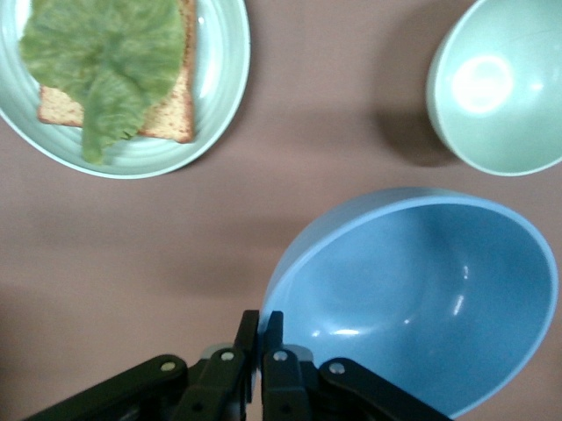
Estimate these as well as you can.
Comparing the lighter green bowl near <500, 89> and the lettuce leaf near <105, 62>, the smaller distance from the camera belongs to the lettuce leaf.
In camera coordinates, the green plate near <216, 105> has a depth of 270 millimetres.
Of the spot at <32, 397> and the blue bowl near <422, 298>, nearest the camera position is the blue bowl near <422, 298>.
